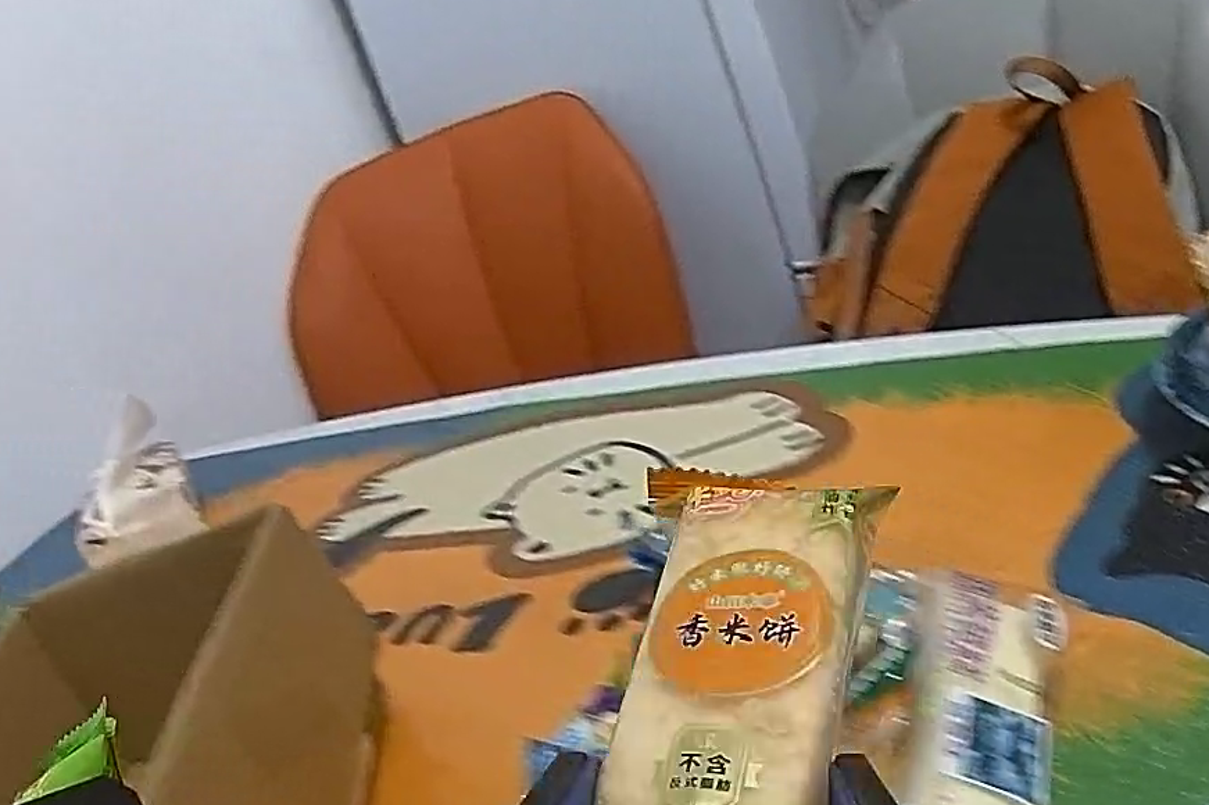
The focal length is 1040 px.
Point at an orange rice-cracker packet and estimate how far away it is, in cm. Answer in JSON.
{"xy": [726, 730], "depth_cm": 14.0}
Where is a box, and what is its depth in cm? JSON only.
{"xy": [225, 650], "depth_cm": 29.7}
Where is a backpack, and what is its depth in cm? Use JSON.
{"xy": [1019, 211], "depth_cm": 77.5}
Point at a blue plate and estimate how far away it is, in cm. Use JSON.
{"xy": [1197, 379], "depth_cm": 38.8}
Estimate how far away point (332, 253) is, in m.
1.17
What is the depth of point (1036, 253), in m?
0.76
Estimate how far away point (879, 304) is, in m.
0.83
